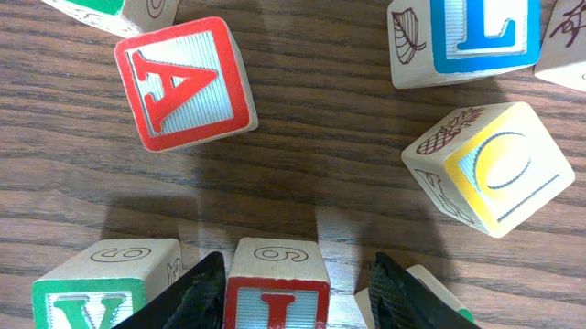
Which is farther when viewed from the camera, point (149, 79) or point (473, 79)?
point (473, 79)

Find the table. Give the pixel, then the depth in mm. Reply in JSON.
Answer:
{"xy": [367, 137], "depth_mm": 110}

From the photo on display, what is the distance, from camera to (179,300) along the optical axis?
0.209 feet

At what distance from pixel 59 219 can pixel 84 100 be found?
0.04 metres

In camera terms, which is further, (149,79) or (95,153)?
(95,153)

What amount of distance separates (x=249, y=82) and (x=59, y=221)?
0.09 m

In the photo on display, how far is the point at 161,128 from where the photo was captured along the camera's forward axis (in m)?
0.08

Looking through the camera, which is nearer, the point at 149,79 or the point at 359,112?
the point at 149,79

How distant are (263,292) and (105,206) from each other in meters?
0.07

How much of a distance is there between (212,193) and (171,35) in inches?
2.18

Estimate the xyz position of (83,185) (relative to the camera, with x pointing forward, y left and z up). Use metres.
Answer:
(0.106, 0.076, -0.007)

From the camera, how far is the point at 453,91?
0.11m

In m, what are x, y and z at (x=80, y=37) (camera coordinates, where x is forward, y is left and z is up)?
(0.100, 0.073, 0.043)

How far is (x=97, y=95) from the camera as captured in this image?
0.337 feet

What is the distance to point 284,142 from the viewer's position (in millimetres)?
108

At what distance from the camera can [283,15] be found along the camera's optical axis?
4.07 inches

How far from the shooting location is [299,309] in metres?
0.08

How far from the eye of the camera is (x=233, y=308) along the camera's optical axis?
8.2cm
